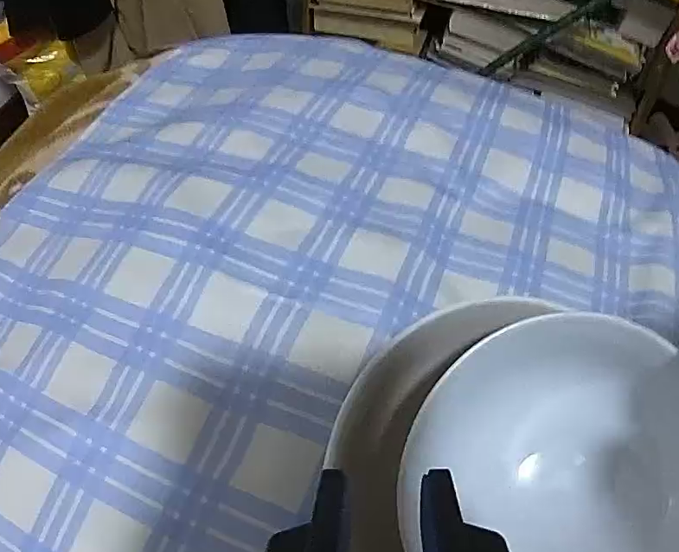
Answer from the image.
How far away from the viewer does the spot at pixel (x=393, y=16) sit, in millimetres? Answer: Somewhere near 887 mm.
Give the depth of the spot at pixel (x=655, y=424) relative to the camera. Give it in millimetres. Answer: Its depth is about 130 mm.
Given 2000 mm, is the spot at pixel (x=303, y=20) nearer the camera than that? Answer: Yes.
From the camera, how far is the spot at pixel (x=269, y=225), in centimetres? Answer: Maybe 27.1 cm.
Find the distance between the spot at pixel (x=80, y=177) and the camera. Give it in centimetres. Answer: I'd estimate 30.4 cm.
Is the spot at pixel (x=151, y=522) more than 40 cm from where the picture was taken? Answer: No.
